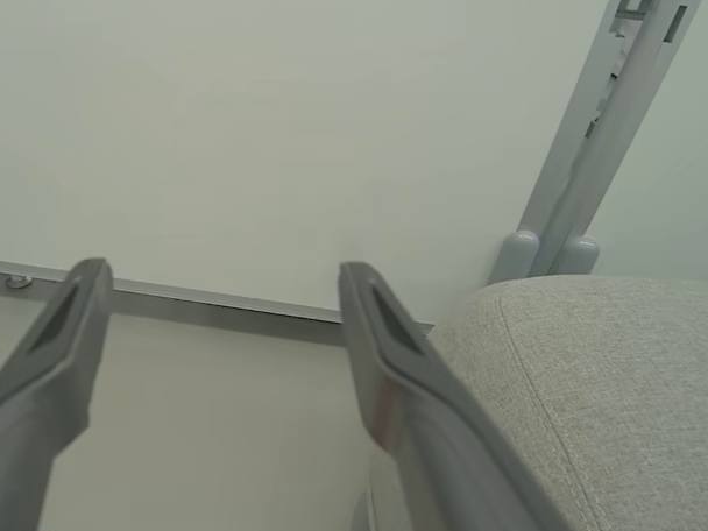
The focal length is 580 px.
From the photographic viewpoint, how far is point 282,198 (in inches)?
27.06

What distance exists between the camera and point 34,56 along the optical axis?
56.0 centimetres

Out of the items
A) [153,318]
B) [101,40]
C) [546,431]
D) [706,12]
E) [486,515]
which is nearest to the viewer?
[486,515]

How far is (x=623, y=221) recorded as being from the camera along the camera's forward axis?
745mm

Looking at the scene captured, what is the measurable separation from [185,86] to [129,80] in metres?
0.064

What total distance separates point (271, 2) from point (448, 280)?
40.1 centimetres

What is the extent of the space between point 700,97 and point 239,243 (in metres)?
0.514

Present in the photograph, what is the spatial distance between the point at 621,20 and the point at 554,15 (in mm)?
65

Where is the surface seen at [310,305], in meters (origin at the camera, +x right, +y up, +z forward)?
(-0.059, -0.054, 0.782)

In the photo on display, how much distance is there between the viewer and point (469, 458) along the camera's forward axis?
0.076 m

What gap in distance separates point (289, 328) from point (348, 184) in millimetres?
270

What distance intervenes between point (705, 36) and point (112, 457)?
747mm

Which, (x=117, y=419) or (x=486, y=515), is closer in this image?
(x=486, y=515)

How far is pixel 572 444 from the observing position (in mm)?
334

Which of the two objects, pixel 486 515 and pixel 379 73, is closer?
pixel 486 515

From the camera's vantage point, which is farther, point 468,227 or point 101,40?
point 468,227

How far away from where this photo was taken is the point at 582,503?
310 millimetres

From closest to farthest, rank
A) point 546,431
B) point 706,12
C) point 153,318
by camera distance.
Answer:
point 546,431 < point 706,12 < point 153,318

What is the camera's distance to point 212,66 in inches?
23.27

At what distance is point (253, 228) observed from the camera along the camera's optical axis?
0.708 metres

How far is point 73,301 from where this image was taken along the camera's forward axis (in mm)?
89

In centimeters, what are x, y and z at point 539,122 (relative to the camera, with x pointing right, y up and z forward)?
(19.3, 15.3, 66.7)

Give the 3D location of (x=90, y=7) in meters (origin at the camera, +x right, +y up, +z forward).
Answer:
(-0.270, 0.272, 0.539)
